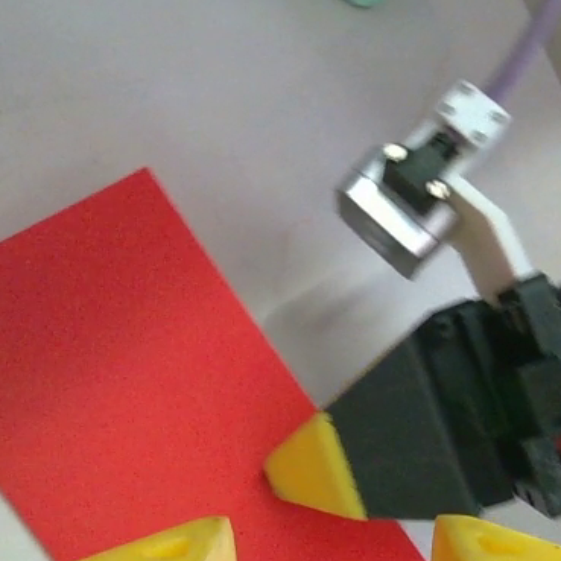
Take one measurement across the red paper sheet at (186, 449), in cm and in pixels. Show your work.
True size: about 11.3 cm
Endpoints: (46, 549), (291, 376)
Size in the image = sqrt((291 - 46)^2 + (549 - 376)^2) = 300 px
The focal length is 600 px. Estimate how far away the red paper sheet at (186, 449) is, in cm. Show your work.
Depth = focal length * true size / size in the image = 600 * 11.3 / 300 = 22.6 cm
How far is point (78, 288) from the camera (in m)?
0.21
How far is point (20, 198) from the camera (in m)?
0.21
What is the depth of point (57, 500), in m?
0.19
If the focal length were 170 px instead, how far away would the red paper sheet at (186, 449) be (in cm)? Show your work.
Depth = focal length * true size / size in the image = 170 * 11.3 / 300 = 6.4 cm
